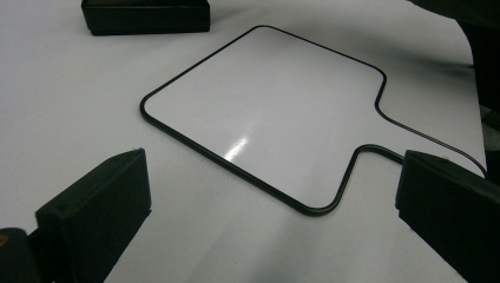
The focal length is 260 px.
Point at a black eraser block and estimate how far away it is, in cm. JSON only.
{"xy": [114, 17], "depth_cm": 25.7}
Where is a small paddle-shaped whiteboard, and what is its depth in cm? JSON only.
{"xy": [268, 106], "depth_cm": 21.6}
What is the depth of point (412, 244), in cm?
15.3
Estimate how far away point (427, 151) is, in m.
0.20
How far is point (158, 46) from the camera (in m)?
0.26
